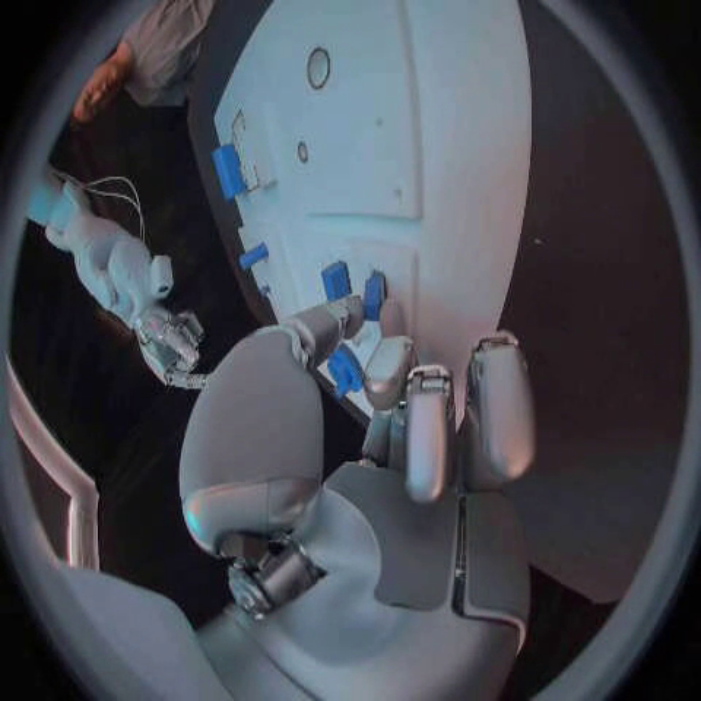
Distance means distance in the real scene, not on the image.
### The spot at [529, 348] to the spot at [237, 190], how far?
12.6 in.

### what is distance between the spot at [437, 167] and the spot at [412, 327]
3.3 in.

### Can you tell how far the spot at [529, 348] is from the camera?
3.2 in.

### I need to know: is the spot at [437, 167] nearer the camera than the spot at [232, 232] is?
Yes.

### Between the spot at [392, 154] and the spot at [412, 327], how much farther out is the latter?
2.2 in.

### Tell me the distance from the viewpoint to the spot at [237, 190].
7.8 in.

